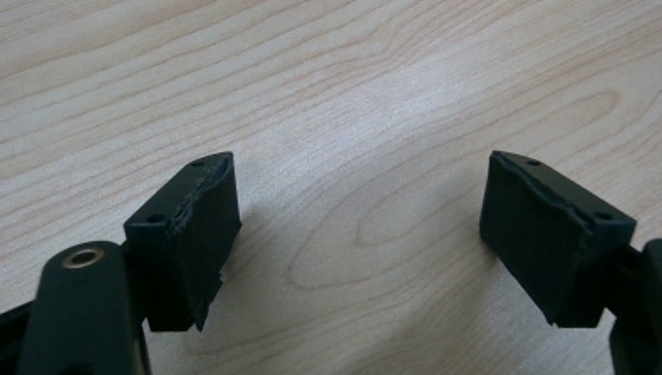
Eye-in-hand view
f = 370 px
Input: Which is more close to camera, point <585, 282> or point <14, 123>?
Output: Point <585, 282>
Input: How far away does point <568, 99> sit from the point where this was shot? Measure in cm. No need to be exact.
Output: 12 cm
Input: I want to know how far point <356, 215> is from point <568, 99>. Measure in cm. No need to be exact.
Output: 9 cm
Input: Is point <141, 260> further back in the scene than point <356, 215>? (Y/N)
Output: N
